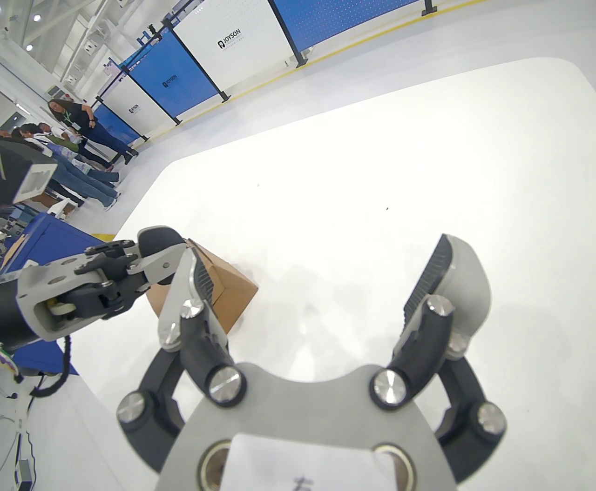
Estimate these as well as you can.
### Which is at a greater distance from the camera, pixel (482,330) or pixel (436,126)?
a) pixel (482,330)
b) pixel (436,126)
b) pixel (436,126)

### Which is at a greater distance from the camera, pixel (250,225) or pixel (393,163)?
a) pixel (250,225)
b) pixel (393,163)
a) pixel (250,225)

### Which is at a greater distance from the camera, pixel (494,234) or pixel (404,81)?
a) pixel (494,234)
b) pixel (404,81)
b) pixel (404,81)

### Looking at this photo, what's the depth of pixel (401,241)?
a) 236 millimetres
b) 128 millimetres
a) 236 millimetres

